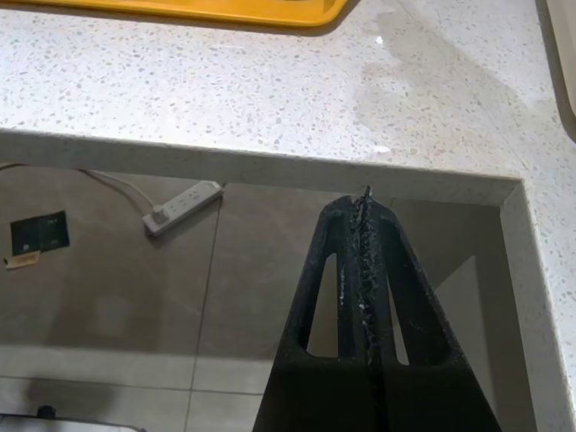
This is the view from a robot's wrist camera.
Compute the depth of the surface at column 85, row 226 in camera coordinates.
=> 126.0 centimeters
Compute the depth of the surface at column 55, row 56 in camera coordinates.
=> 36.3 centimeters
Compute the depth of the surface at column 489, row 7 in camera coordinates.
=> 42.7 centimeters
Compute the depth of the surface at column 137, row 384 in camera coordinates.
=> 106.3 centimeters
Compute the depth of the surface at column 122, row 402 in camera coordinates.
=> 104.2 centimeters
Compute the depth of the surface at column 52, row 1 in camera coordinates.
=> 37.5 centimeters
